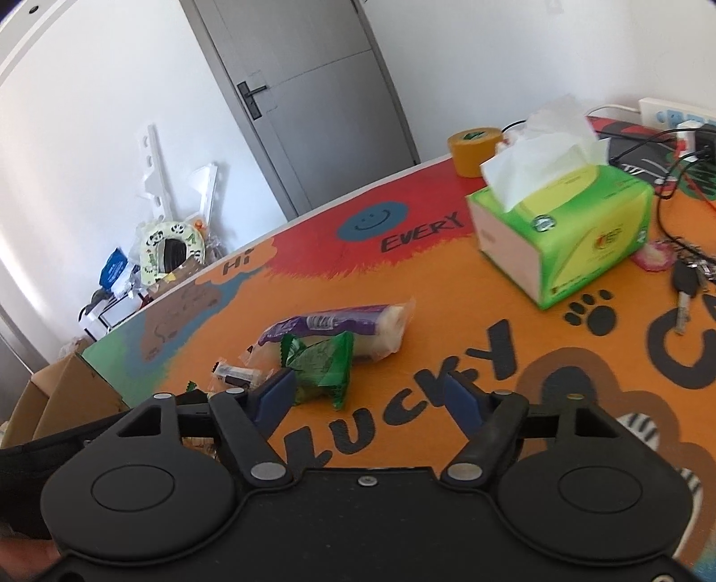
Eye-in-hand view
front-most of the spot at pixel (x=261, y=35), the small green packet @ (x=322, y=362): small green packet @ (x=322, y=362)
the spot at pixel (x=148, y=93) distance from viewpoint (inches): 50.7
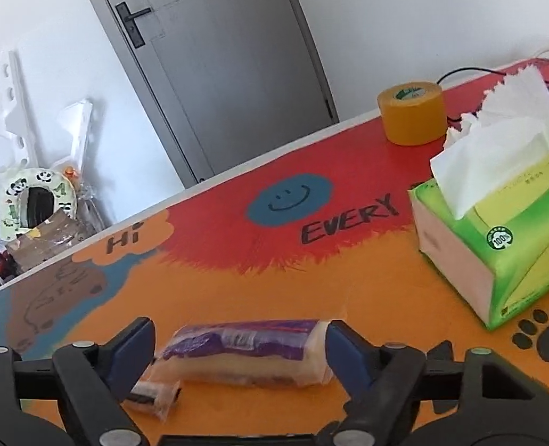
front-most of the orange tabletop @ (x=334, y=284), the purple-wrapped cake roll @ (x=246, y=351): purple-wrapped cake roll
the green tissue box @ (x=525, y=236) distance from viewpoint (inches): 7.5
